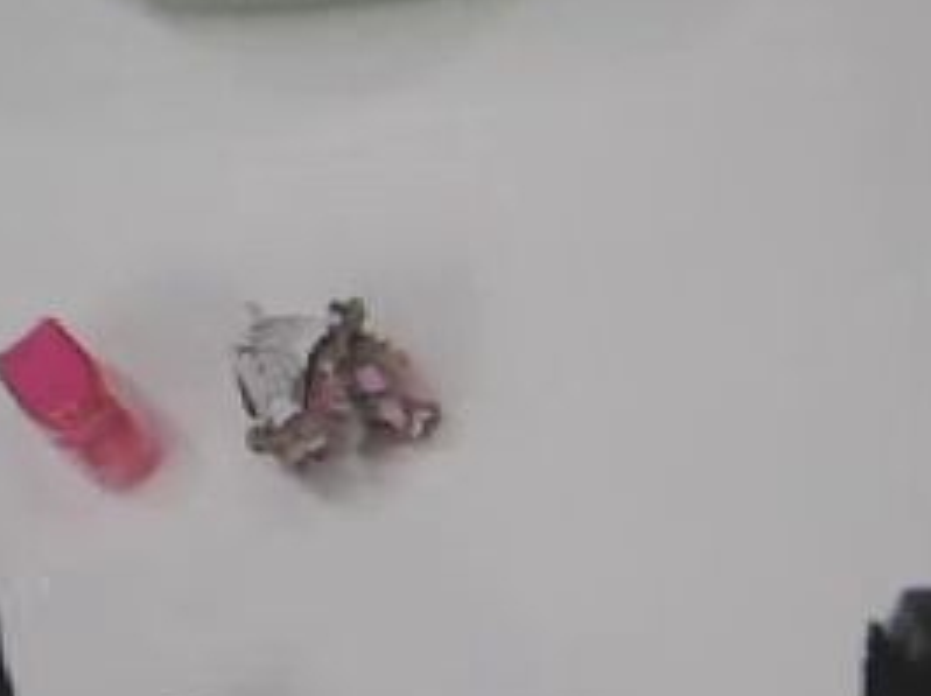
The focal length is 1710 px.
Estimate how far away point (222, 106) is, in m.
0.450
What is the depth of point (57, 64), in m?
0.467
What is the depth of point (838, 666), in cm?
35.2
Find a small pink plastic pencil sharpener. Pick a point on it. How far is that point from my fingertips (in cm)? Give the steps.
Where the fingertips would meet: pixel (432, 648), depth ≈ 12.1 cm
Small pink plastic pencil sharpener: pixel (47, 372), depth ≈ 37.9 cm
Ahead = object depth - fingertip depth = 37.9 - 12.1 = 25.8 cm
Right of the fingertips ≈ -8.7 cm
Down from the fingertips ≈ -0.7 cm
Distance = √(ahead² + right² + down²) = √(25.8² + (-8.7)² + (-0.7)²) = 27.2 cm
